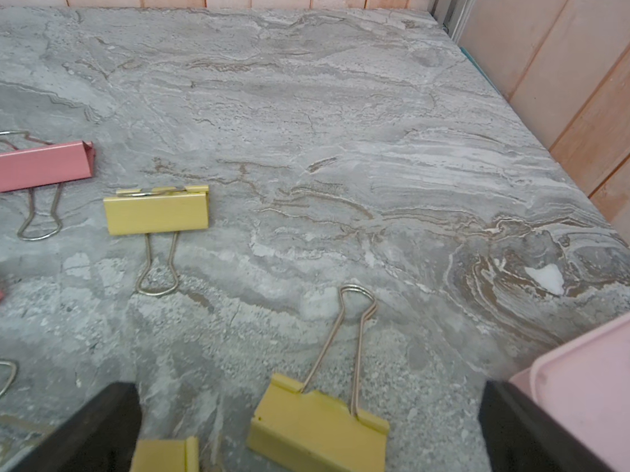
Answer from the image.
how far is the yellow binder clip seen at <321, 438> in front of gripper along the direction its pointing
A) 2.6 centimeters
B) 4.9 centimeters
A
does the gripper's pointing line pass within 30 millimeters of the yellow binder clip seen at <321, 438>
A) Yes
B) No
B
